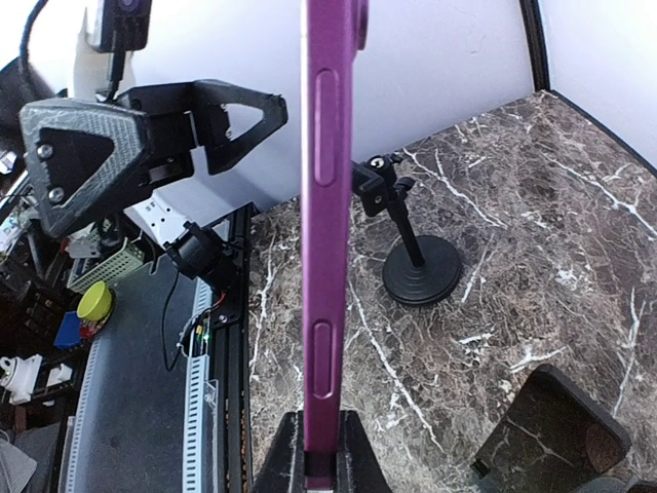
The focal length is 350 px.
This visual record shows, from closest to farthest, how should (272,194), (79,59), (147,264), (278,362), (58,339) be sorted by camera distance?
(79,59), (278,362), (272,194), (147,264), (58,339)

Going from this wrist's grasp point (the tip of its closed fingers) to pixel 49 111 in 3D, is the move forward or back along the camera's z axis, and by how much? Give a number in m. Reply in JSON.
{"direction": "forward", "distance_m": 0.020}

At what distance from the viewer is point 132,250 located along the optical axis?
2.725 feet

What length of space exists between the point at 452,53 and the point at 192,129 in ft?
1.937

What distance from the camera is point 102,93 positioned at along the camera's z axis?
0.562ft

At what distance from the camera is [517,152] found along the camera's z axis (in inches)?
20.74

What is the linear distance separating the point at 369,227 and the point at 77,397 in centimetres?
75.8

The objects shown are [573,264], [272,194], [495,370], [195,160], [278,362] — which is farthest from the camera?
[272,194]

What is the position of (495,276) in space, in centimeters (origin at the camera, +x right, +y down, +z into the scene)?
(22.9, 3.8, 41.8)

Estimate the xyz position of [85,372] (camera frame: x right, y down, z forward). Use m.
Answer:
(-0.564, 0.301, 0.687)

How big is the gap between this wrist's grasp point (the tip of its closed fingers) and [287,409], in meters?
0.380

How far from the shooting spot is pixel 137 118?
0.108m

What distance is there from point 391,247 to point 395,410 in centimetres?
24.7

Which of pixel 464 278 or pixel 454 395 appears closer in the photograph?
pixel 454 395

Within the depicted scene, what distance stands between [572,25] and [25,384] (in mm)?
1544

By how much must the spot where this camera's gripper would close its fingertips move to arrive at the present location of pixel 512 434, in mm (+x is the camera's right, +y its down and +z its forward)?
(123, 67, 85)

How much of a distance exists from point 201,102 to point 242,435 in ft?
1.398

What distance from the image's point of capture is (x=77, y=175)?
13.4 cm

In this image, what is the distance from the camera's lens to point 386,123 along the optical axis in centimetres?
68.6

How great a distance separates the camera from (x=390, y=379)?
15.79 inches

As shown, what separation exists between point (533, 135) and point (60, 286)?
13.335ft

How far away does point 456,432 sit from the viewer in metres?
0.325

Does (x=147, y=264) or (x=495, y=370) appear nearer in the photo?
(x=495, y=370)

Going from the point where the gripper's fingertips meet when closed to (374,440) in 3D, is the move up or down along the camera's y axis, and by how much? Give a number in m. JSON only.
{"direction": "down", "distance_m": 0.169}

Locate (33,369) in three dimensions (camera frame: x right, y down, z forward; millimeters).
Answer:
(-838, 356, 755)

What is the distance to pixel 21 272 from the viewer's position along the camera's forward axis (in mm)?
2018

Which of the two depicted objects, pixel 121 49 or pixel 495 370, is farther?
pixel 495 370
